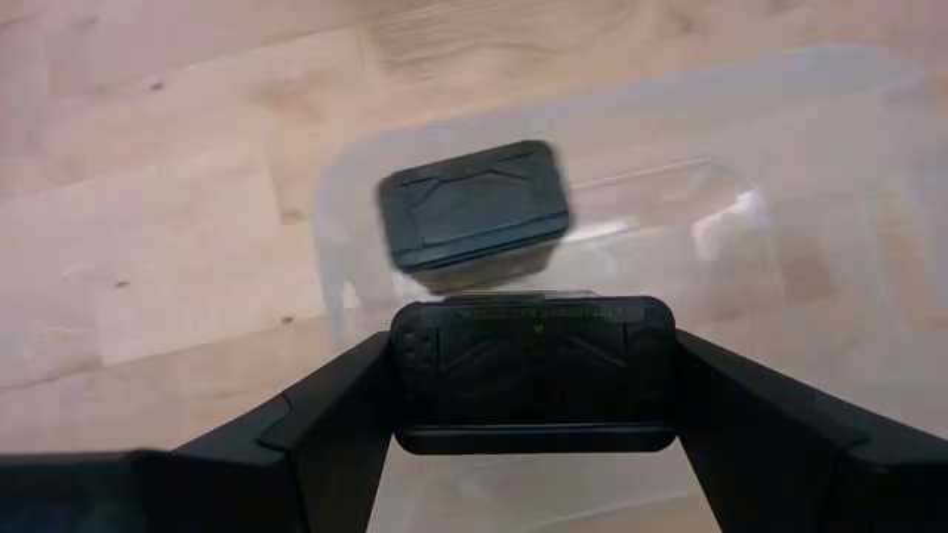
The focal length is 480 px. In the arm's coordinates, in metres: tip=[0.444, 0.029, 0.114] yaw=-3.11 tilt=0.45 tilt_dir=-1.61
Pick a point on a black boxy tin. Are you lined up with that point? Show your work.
Black boxy tin: pixel (476, 209)
Going straight down, the gripper lands at: (522, 354)
Gap right in the picture ~ -0.010 m
Gap up in the picture ~ 0.041 m
Picture right, in the arm's axes = (cos(yaw), sin(yaw)) = (cos(-3.11), sin(-3.11)) = (-1.000, -0.032)
Picture up, in the arm's axes = (-sin(yaw), cos(yaw)) = (0.032, -1.000)
Move = gap right * picture right + gap up * picture up = -0.010 * (-1.000, -0.032) + 0.041 * (0.032, -1.000) = (0.011, -0.041) m
New position = tip + move = (0.444, 0.029) + (0.011, -0.041) = (0.455, -0.012) m
Length of the move = sqrt(0.011**2 + (-0.041)**2) = 0.042 m
Lined up (within 0.02 m)? 0.042 >= 0.02, so no
